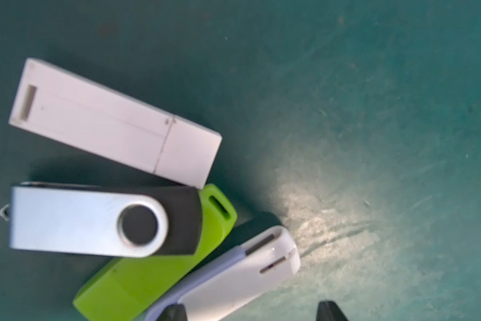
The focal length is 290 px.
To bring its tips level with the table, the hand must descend 0.6 inches.
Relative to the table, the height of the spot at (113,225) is 0.6 inches.
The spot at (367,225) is 0.0 inches above the table.
